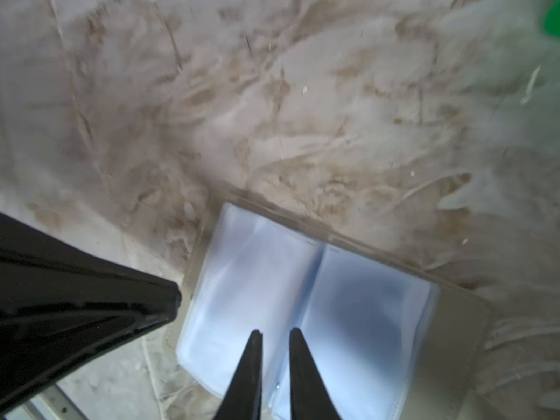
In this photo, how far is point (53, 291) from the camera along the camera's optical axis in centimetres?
7.1

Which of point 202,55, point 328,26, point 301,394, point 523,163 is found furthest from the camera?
point 202,55

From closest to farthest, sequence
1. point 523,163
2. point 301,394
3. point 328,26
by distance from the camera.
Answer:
point 301,394 < point 523,163 < point 328,26

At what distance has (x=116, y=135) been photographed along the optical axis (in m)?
0.18

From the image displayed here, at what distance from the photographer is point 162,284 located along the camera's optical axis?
0.09 metres

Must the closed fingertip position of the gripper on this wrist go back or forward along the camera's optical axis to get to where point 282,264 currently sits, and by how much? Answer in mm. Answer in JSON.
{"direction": "forward", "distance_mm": 40}

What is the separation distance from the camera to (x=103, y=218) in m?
0.18

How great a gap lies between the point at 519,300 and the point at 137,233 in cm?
22.5

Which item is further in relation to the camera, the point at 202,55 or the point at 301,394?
the point at 202,55

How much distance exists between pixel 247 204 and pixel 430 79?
0.12 m

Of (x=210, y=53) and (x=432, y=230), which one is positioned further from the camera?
(x=210, y=53)

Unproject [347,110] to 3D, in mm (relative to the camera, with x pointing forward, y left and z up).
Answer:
(136, -38, 54)

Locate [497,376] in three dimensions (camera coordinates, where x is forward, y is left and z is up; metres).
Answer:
(0.115, -0.104, -0.074)

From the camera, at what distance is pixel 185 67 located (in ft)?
0.54

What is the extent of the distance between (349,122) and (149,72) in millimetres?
148

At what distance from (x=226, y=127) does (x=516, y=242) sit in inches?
6.57

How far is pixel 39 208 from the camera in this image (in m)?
0.19

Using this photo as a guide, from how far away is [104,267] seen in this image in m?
0.09

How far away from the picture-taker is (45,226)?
191mm

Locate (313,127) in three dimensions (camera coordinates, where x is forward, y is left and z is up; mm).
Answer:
(140, -20, 46)

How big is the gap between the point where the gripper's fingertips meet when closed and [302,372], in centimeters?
2.6

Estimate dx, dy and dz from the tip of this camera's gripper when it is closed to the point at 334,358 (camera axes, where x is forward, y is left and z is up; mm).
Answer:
(31, -31, -24)

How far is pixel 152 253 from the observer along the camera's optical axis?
165mm

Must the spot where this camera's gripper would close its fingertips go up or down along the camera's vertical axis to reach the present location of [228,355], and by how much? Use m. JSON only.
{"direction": "down", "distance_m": 0.032}

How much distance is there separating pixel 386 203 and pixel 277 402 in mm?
120

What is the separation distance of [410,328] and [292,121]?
0.12 meters
